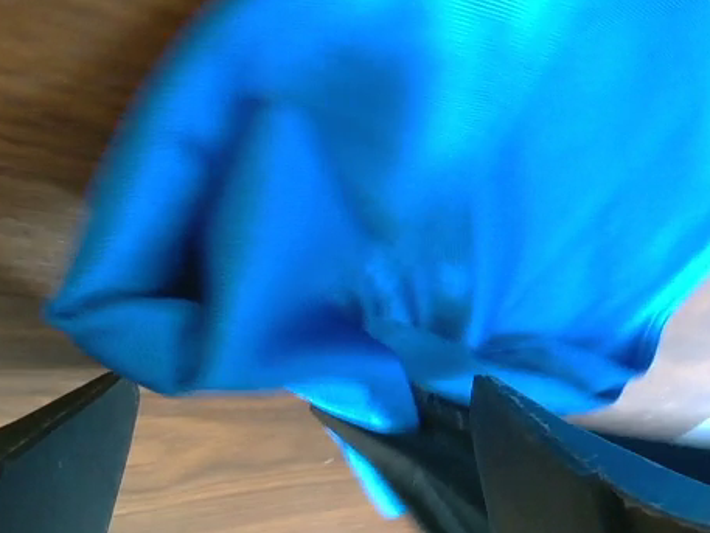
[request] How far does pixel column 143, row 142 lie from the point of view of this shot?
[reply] About 3.9in from the camera.
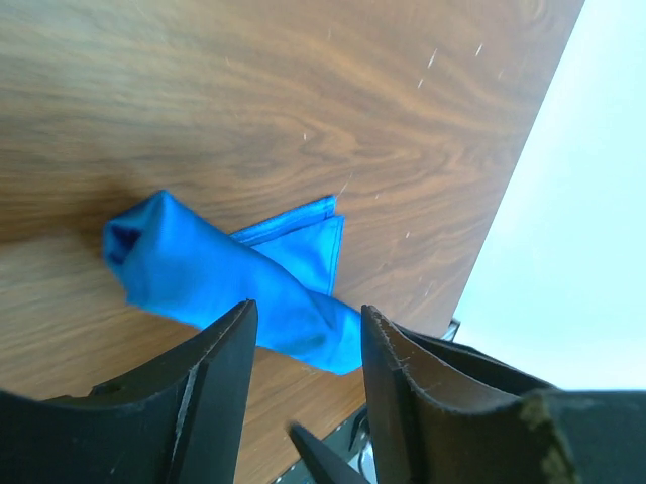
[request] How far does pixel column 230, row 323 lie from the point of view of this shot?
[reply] About 4.6in from the camera.
